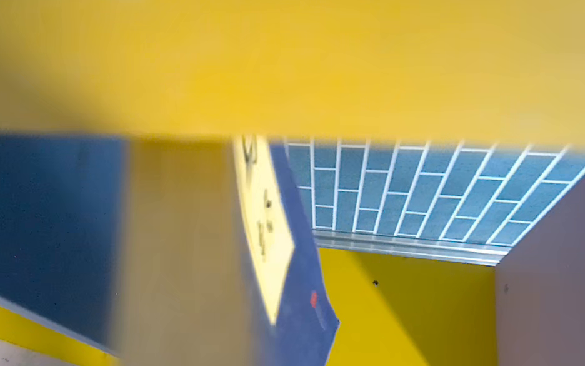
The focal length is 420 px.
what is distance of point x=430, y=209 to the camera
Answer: It's roughly 818 millimeters from the lens.
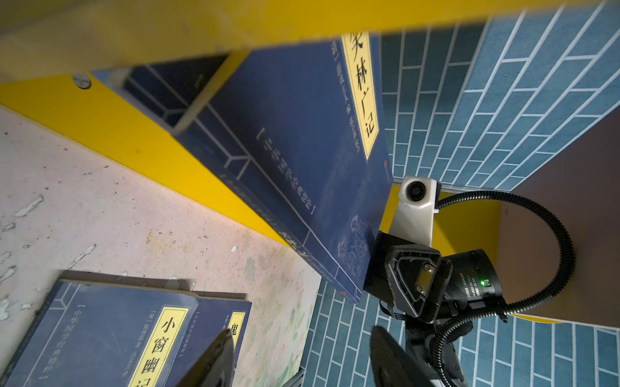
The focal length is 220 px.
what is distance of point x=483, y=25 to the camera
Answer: It's roughly 348 millimeters from the lens.
